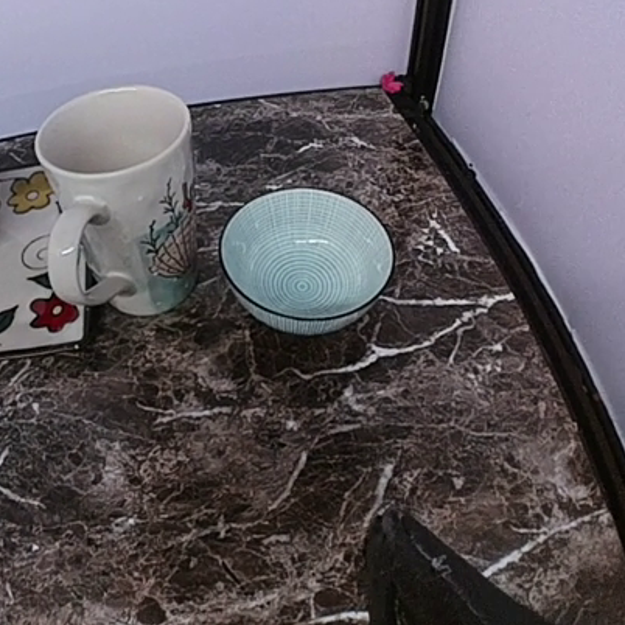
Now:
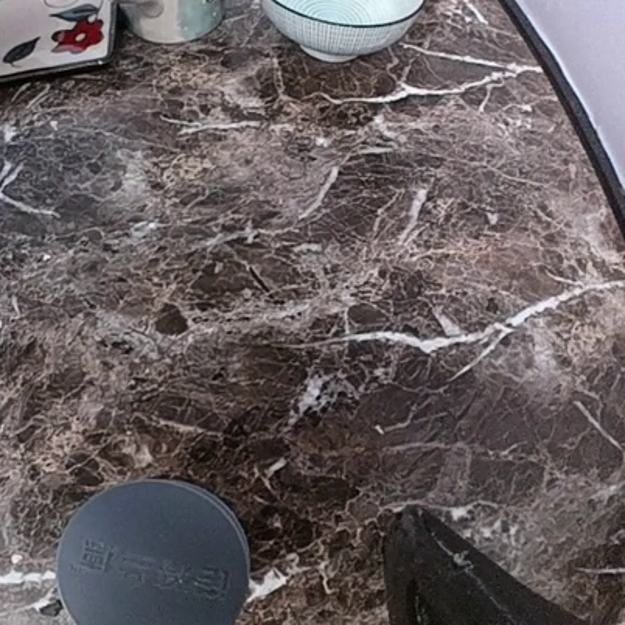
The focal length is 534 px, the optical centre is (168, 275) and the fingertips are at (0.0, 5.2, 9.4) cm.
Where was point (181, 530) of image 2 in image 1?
out of view
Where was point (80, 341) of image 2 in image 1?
out of view
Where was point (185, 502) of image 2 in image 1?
out of view
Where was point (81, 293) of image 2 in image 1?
[68, 584]
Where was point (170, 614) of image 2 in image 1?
out of view
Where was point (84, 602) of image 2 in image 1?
out of view
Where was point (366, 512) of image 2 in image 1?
out of view
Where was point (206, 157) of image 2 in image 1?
[180, 449]
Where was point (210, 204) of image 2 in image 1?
[185, 499]
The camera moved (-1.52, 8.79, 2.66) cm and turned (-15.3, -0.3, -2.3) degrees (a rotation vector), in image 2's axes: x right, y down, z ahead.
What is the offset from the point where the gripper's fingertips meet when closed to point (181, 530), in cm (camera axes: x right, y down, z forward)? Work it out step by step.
In image 1: out of view, so can't triangulate
Depth by eye: about 12.8 cm
Right of the camera: about 0.3 cm
Down from the camera: about 6.6 cm
From the fingertips = (right, down, depth) - fingertips = (0.3, 6.6, 12.8) - (0.0, 5.2, 9.4) = (0.3, 1.4, 3.4) cm
Is that point where the fingertips would close? no
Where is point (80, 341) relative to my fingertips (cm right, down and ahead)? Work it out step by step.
In image 1: out of view, so can't triangulate
Depth by eye: about 26.6 cm
Right of the camera = (x - centre x) * depth / focal length = (80 - 168) * 26.6 / 534 = -4.4 cm
Down from the camera = (y - centre y) * depth / focal length = (341 - 275) * 26.6 / 534 = 3.3 cm
From the fingertips = (right, down, depth) - fingertips = (-4.4, 3.3, 26.6) - (0.0, 5.2, 9.4) = (-4.4, -1.9, 17.2) cm
Is that point where the fingertips would close? no
